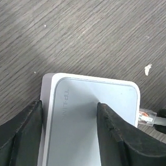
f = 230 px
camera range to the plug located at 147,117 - 18.9 centimeters
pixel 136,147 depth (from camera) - 7.4 centimeters
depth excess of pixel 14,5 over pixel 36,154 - 2.5 centimeters
